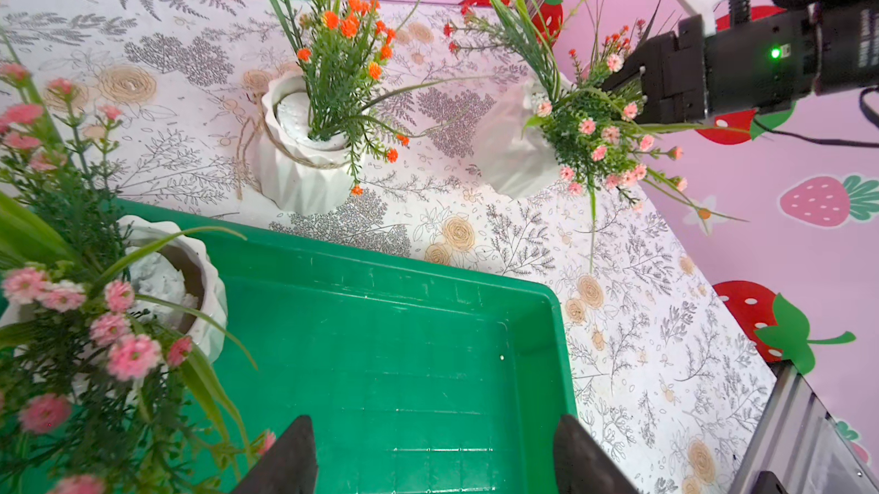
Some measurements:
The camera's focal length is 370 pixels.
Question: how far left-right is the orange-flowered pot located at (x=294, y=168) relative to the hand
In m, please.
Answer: Probably 0.110 m to the left.

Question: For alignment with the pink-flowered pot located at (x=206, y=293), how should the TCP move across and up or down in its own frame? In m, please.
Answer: It's 0.135 m to the left and 0.044 m down.

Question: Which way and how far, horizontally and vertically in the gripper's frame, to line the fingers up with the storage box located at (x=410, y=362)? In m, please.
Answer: Aligning the claw with the storage box located at (x=410, y=362) in gripper coordinates takes 0.024 m to the left and 0.151 m down.

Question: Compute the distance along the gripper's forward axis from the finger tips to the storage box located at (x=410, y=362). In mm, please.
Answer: 162 mm more.

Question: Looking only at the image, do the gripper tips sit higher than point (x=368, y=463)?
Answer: Yes.

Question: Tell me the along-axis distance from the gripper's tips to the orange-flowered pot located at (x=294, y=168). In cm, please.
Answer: Around 20.5 cm forward.

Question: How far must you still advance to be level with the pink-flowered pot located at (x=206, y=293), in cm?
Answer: It's 11.1 cm.

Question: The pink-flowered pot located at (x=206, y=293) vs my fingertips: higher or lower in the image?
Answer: The pink-flowered pot located at (x=206, y=293) is higher in the image.

